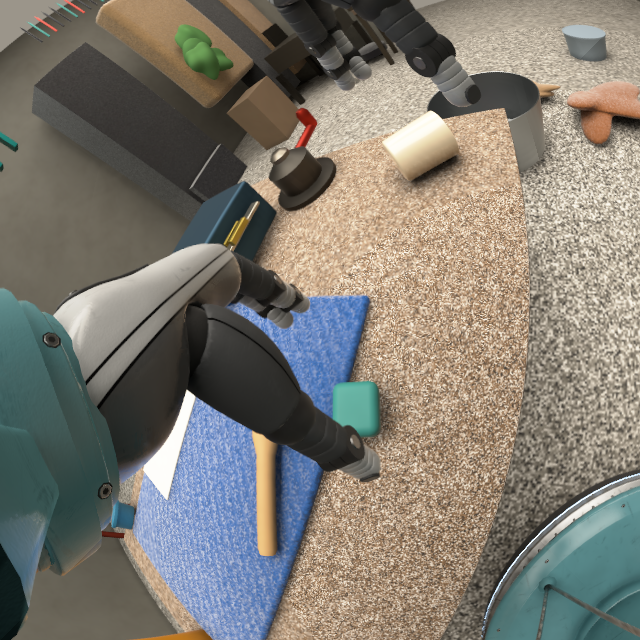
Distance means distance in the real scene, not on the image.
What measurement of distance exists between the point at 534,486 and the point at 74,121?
9.070 feet

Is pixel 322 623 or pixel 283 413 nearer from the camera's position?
pixel 283 413

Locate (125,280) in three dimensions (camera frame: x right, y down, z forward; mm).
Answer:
(-52, -11, 70)

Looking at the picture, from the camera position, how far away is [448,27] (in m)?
1.491

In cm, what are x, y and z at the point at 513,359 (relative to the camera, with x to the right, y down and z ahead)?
(18.9, 3.9, 25.4)

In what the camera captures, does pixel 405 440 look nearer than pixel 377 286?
Yes

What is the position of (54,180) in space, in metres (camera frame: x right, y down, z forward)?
(-1.959, -1.029, 1.469)

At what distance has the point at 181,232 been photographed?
2.380m

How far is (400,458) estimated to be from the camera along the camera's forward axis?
284 millimetres

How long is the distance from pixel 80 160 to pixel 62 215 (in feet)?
1.525

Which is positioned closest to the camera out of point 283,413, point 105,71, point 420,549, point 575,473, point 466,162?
point 283,413

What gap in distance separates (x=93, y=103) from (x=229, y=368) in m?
2.349

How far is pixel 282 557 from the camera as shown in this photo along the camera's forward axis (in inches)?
11.39

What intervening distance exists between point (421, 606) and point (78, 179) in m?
2.752

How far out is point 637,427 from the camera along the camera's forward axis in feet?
1.180

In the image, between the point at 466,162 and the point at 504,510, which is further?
the point at 504,510

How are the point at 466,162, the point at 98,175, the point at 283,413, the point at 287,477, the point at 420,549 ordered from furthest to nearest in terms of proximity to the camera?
the point at 98,175 → the point at 466,162 → the point at 287,477 → the point at 420,549 → the point at 283,413

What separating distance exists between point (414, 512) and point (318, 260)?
0.384 meters

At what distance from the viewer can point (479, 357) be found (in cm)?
27.8

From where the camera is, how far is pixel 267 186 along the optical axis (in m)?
0.737

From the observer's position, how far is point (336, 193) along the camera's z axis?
1.760ft

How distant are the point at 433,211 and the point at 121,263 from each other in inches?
92.76

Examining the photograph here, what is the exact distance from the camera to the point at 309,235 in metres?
0.530
